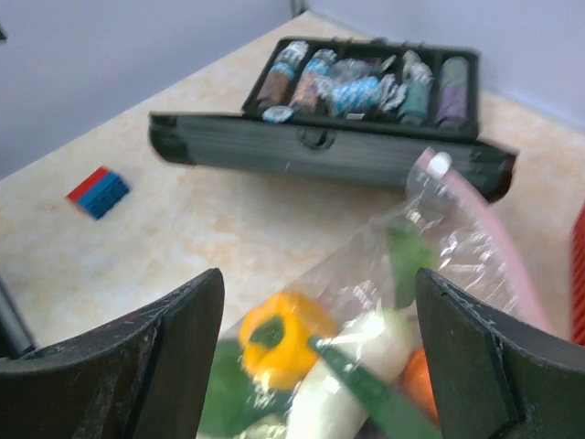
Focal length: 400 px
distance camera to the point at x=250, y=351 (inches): 12.7
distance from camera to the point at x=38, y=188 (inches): 24.1
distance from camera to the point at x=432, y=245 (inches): 12.1
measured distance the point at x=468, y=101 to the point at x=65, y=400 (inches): 22.6
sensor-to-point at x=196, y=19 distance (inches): 29.9
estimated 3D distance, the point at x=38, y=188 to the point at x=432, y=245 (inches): 22.6
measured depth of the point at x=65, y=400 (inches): 2.4
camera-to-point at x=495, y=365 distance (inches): 3.0
